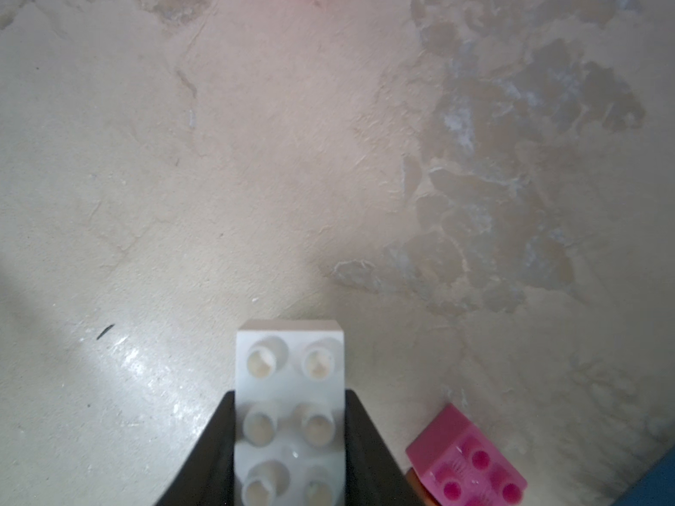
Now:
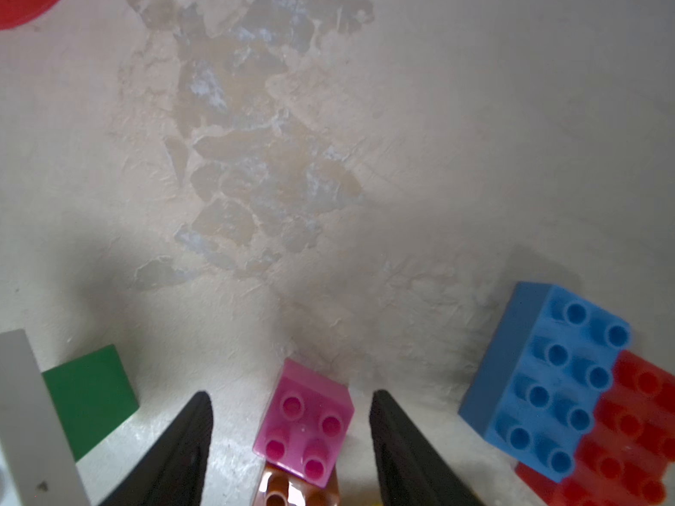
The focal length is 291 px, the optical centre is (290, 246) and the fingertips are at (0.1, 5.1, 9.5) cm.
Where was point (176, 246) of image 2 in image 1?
[381, 258]
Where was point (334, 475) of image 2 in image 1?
out of view
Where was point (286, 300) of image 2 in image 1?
[468, 350]
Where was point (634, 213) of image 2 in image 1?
out of view
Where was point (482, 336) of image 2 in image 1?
[642, 463]
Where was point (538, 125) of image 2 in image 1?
out of view
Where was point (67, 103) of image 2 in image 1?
[323, 84]
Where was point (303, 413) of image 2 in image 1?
[488, 469]
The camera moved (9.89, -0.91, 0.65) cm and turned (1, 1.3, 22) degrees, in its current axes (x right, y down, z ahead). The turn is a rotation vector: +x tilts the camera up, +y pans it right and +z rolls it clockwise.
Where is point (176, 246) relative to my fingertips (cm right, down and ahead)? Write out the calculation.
Match in image 1: (381, 258)
Lens distortion: small
With the camera's turn undone = (381, 258) rotated by (-1, -1.3, -22) degrees = (373, 229)
Parallax in x = 373 − 176 = 197 px
Pixels from centre = 373 − 290 = 83 px
Depth = (focal length × move right − pixels from centre × move ahead) ÷ parallax = (291 × 9.89 − 83 × 0.65) ÷ 197 = (2877.99 − 53.95) ÷ 197 = 2824.04 ÷ 197 = 14.3 cm
Right of the camera = (x − centre x) × depth ÷ focal length = (176 − 290) × 14.3 ÷ 291 = -5.6 cm
Down from the camera = (y − centre y) × depth ÷ focal length = (246 − 246) × 14.3 ÷ 291 = 0.0 cm
Offset = (right, down, depth) − fingertips = (-5.6, 0.0, 14.3) − (0.1, 5.1, 9.5) = (-5.7, -5.1, 4.8) cm
Would the fingertips close on that exact spot? no
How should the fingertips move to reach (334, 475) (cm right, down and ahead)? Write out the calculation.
Match in image 1: out of view, so can't triangulate
Depth by eye ≈ 12.7 cm
Right of the camera ≈ 1.9 cm
Down from the camera ≈ 9.3 cm
Offset = (right, down, depth) − fingertips = (1.9, 9.3, 12.7) − (0.1, 5.1, 9.5) = (1.8, 4.2, 3.2) cm
Would the fingertips close on that exact spot? no
